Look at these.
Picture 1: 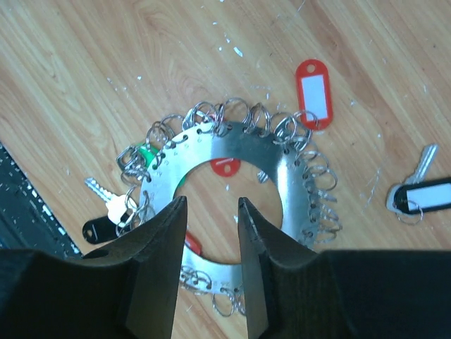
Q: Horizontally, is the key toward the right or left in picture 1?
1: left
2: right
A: 1
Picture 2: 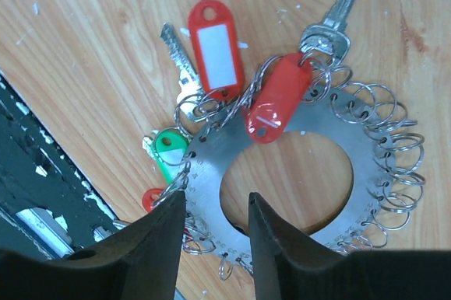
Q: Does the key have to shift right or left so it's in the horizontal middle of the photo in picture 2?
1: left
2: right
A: 1
